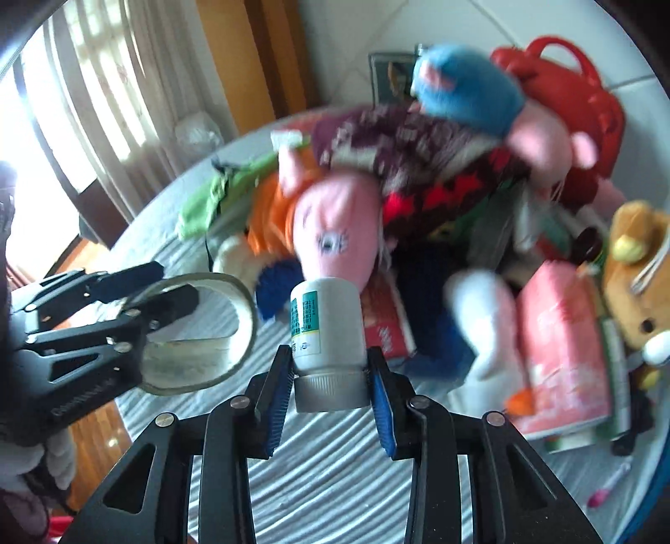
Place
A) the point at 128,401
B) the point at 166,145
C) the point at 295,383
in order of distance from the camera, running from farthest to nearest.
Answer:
1. the point at 166,145
2. the point at 128,401
3. the point at 295,383

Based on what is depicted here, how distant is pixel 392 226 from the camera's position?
18.2 centimetres

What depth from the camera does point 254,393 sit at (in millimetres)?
85

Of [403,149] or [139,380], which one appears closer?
[139,380]

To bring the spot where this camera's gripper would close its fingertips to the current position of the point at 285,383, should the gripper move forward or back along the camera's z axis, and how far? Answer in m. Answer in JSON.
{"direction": "back", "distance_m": 0.032}

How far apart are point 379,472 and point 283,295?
0.560 feet

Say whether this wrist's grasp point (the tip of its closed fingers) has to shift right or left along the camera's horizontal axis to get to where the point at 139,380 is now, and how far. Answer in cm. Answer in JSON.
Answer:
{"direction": "left", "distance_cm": 7.1}

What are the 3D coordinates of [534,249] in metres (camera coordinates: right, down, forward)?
(0.165, -0.029, 0.159)

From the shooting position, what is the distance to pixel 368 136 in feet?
0.608

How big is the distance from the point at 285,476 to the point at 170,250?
35.2 centimetres

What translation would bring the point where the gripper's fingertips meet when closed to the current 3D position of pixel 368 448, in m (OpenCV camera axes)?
(0.027, 0.082, 0.031)

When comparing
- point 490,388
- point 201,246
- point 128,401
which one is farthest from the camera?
point 201,246

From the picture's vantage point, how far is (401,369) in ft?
0.637

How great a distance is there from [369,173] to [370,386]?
15.0 cm

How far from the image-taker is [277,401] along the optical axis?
0.275 feet

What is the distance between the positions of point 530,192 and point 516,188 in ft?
0.049

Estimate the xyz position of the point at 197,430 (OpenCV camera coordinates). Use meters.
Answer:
(-0.043, 0.047, 0.066)

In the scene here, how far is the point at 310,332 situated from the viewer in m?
0.107

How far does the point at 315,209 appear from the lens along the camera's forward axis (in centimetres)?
19.4

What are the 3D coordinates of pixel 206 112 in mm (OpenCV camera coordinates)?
(-690, -962, 1080)

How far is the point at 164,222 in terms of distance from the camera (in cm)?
40.6

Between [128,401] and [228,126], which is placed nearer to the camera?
[128,401]

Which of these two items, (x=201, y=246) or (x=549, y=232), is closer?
(x=549, y=232)

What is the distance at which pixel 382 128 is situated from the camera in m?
0.186

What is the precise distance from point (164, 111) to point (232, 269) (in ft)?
4.751

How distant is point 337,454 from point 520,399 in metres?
0.135

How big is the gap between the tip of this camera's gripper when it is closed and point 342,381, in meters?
0.029
